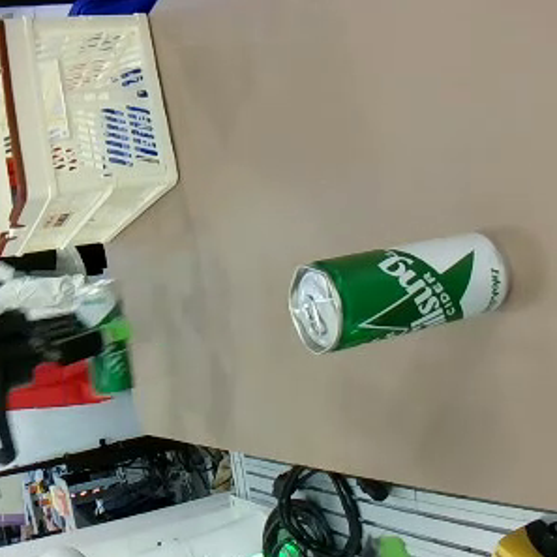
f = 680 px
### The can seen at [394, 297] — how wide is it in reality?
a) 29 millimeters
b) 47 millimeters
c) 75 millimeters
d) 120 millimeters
b) 47 millimeters

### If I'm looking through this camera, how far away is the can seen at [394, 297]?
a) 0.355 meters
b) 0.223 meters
a) 0.355 meters

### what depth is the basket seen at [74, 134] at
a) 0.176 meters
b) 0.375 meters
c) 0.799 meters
c) 0.799 meters

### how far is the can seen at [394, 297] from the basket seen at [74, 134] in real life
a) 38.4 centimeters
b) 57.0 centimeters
b) 57.0 centimeters

